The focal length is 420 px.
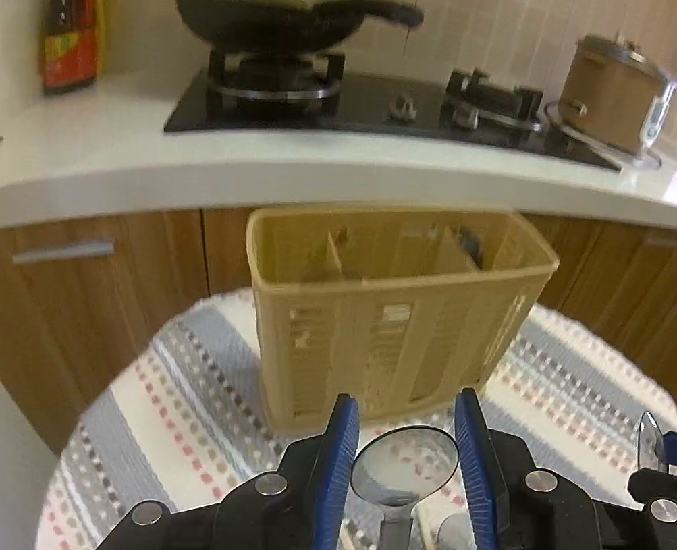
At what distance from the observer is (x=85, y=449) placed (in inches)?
9.92

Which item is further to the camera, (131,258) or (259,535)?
(131,258)

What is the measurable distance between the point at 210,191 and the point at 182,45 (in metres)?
0.608

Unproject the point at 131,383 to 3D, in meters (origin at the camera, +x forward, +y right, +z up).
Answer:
(0.303, -0.173, -0.084)

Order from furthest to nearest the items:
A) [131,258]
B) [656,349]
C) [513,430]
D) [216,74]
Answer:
[656,349]
[216,74]
[131,258]
[513,430]

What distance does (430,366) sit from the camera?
0.884 ft

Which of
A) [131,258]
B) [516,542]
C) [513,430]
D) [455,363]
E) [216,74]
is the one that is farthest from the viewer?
[216,74]

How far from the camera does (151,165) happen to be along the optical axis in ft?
1.206

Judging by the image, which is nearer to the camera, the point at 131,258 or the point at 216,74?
the point at 131,258

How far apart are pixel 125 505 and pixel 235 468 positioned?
0.287 ft

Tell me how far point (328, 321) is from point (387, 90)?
0.615 meters

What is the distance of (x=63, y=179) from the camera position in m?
0.347

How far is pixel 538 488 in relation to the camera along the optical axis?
65 mm

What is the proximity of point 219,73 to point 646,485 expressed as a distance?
725mm

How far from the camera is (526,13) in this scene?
0.852 meters

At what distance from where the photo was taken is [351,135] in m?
0.478

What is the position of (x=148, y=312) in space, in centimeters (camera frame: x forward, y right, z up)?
(48.9, -24.4, -4.4)

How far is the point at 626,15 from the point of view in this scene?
2.787ft

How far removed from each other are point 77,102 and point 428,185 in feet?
1.951

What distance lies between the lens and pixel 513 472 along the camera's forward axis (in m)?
0.073

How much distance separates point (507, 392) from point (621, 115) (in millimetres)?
768

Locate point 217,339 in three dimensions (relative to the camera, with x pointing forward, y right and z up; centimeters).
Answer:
(35.0, -10.7, -5.4)
